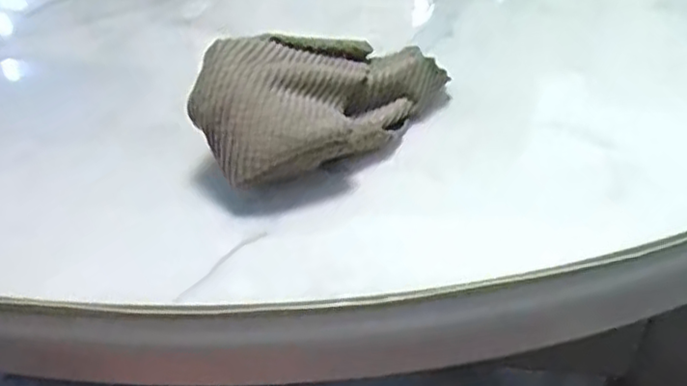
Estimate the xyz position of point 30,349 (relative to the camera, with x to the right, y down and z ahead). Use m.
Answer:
(-0.148, 0.074, 0.326)

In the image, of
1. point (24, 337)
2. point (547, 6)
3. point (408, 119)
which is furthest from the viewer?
point (547, 6)

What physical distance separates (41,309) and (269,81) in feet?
0.52

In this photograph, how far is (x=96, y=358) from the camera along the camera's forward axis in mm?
336

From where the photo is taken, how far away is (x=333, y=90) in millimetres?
391

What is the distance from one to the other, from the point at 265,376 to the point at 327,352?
0.04m

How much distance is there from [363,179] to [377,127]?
3.1 centimetres

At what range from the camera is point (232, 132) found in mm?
353

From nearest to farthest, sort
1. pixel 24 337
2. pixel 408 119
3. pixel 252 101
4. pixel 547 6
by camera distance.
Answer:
pixel 24 337
pixel 252 101
pixel 408 119
pixel 547 6

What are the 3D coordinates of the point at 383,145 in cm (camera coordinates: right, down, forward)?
(2.3, -2.7, 39.2)

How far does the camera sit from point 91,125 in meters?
0.42

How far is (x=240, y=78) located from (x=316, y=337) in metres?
0.14

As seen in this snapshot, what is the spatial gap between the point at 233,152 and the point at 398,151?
99 millimetres

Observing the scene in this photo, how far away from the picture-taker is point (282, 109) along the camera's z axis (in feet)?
1.19

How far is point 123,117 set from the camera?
0.42 m

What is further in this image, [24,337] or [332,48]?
[332,48]

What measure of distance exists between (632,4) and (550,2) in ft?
0.20

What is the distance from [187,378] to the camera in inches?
13.56

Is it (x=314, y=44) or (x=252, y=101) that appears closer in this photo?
(x=252, y=101)

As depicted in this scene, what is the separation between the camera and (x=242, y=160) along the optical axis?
0.35 meters

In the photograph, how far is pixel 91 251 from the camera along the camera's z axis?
0.58 metres

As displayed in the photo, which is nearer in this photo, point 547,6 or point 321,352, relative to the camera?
point 321,352

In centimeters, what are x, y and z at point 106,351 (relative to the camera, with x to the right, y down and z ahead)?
(-11.5, 7.7, 33.2)
